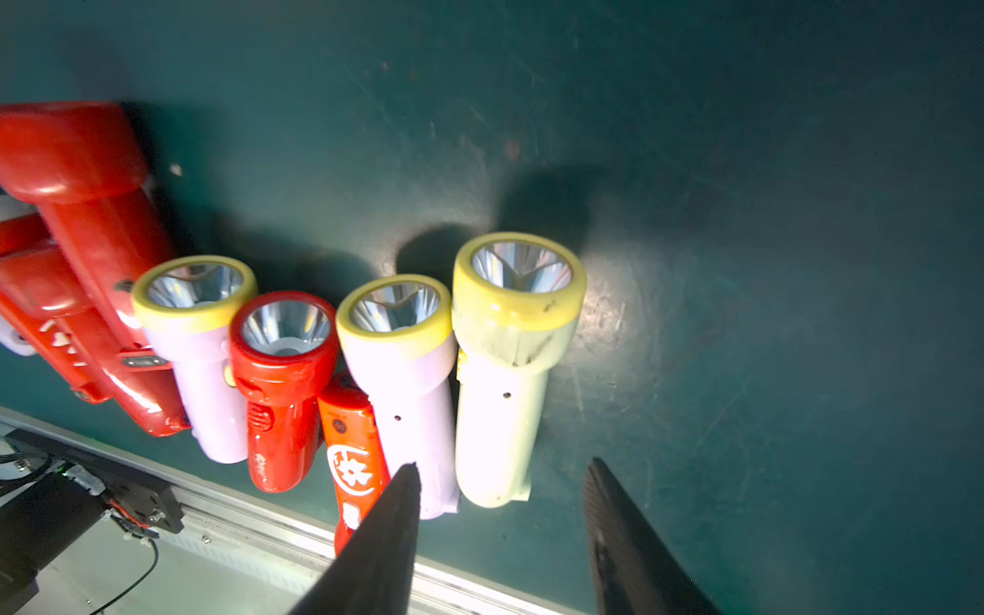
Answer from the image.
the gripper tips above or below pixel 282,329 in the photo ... Below.
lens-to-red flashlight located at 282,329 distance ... 0.162 m.
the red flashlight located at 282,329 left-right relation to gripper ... Left.
